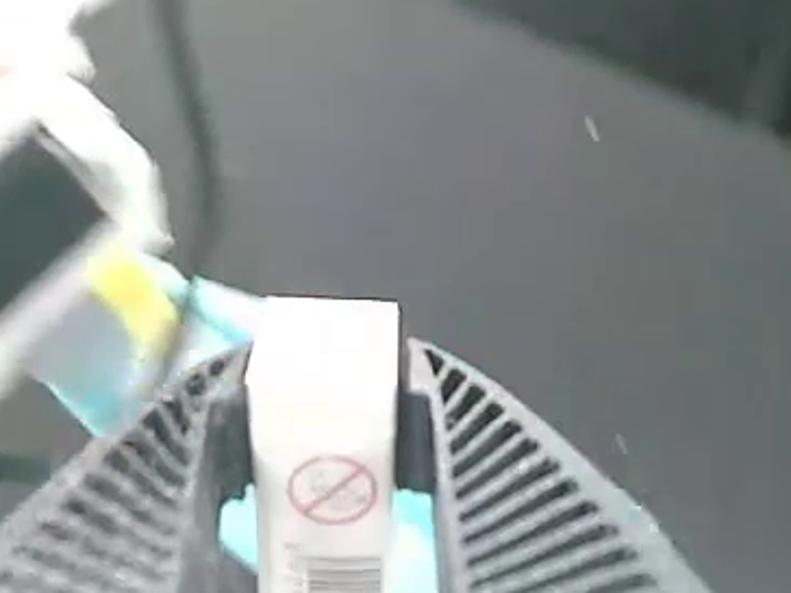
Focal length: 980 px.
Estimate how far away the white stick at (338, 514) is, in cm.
12.7
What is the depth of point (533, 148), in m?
0.49
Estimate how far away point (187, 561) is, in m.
0.09
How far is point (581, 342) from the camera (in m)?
0.40
